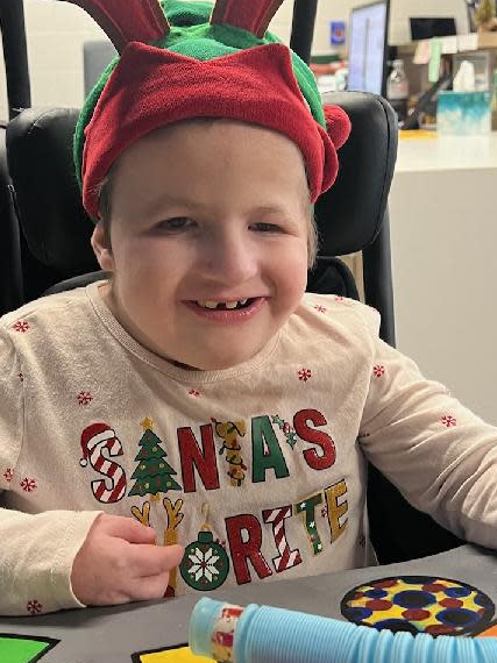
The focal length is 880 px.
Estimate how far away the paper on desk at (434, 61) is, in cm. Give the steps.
Endpoints: (436, 38), (433, 83)
Real size ≈ 14.3 cm
Size in pixels = √((436 − 433)² + (83 − 38)²) = 45 px
Depth = focal length × real size ÷ size in pixels = 880 × 14.3 ÷ 45 = 279.6 cm
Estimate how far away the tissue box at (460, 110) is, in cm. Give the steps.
Endpoints: (435, 113), (491, 113)
Real size ≈ 15.5 cm
Size in pixels = 491 − 435 = 56 px
Depth = focal length × real size ÷ size in pixels = 880 × 15.5 ÷ 56 = 243.6 cm
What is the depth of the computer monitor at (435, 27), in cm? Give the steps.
Endpoints: (409, 30), (457, 27)
Real size ≈ 27.7 cm
Size in pixels = √((457 − 409)² + (30 − 27)²) = 48 px
Depth = focal length × real size ÷ size in pixels = 880 × 27.7 ÷ 48 = 507.8 cm
